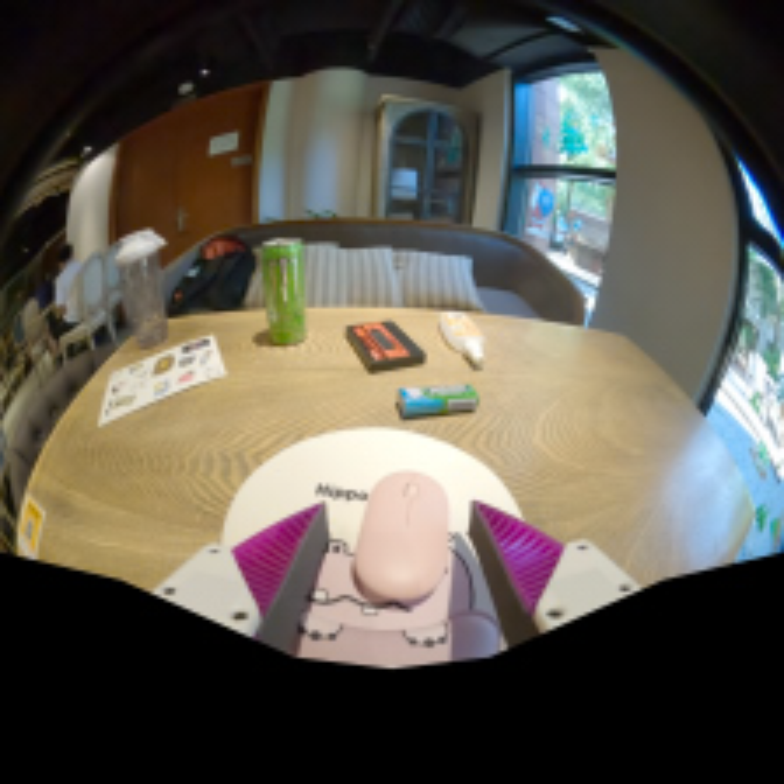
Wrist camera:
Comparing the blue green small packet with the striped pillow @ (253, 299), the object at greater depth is the striped pillow.
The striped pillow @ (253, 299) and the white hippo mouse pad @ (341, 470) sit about 111.2 cm from each other.
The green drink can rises 14.7 cm from the table.
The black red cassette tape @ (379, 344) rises 1.6 cm from the table.
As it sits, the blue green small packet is 2.1 cm tall.
